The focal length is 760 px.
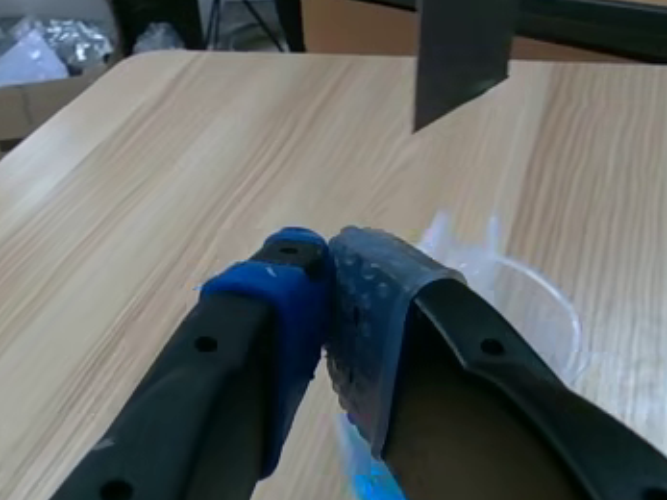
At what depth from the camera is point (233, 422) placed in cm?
8.6

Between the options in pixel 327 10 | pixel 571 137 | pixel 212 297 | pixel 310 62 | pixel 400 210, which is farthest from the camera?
pixel 327 10

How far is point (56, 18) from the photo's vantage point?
94.18 inches

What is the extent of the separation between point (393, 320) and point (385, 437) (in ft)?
0.07

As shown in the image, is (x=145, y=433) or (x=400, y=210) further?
(x=400, y=210)

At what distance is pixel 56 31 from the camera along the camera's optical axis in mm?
2212

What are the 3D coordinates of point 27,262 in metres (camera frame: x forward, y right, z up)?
(0.475, -0.199, -0.008)

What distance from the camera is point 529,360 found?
3.53 inches

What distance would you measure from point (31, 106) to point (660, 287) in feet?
6.51

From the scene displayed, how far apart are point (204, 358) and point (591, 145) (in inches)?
19.36

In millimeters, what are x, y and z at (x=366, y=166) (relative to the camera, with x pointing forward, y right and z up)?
(536, 22, 58)

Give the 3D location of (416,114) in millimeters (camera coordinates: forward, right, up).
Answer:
(183, 19, 32)

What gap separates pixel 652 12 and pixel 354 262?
636 mm

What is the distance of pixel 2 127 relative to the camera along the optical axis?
2.10 meters

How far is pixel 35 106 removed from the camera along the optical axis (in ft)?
6.76

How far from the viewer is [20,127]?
2106 mm

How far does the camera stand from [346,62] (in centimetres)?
68.5

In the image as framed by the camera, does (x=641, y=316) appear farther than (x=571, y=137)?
No

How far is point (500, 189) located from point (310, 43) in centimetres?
64.2

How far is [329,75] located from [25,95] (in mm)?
1646

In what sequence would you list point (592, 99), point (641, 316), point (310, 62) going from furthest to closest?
point (310, 62) > point (592, 99) > point (641, 316)

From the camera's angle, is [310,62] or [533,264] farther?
[310,62]

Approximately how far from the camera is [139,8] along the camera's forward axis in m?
2.27
